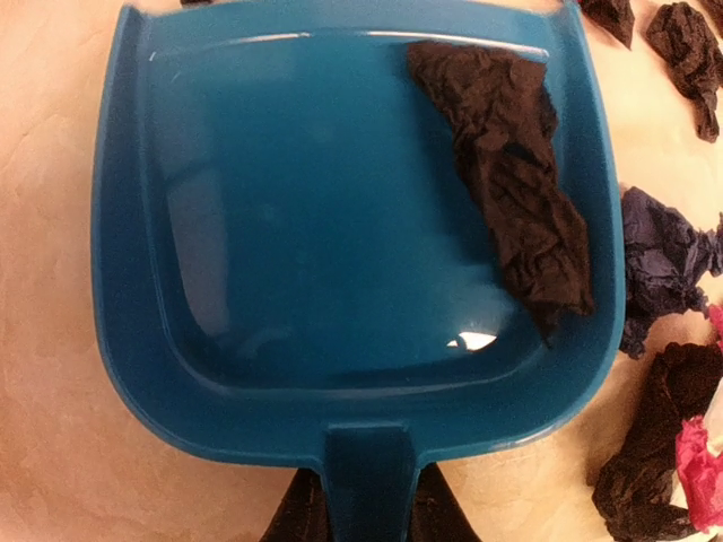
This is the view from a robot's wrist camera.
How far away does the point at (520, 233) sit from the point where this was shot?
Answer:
about 3.2 in
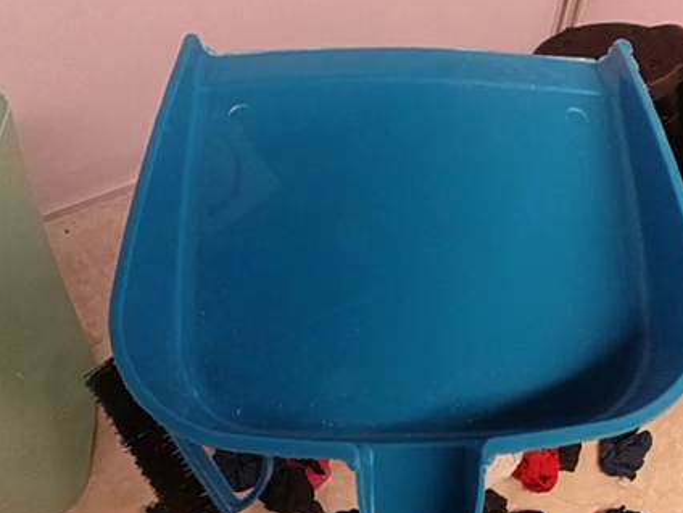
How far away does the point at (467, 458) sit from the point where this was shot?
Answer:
about 3.1 in
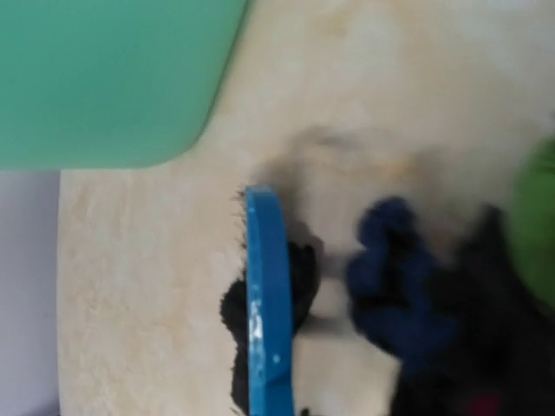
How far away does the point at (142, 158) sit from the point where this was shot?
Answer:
about 8.2 in
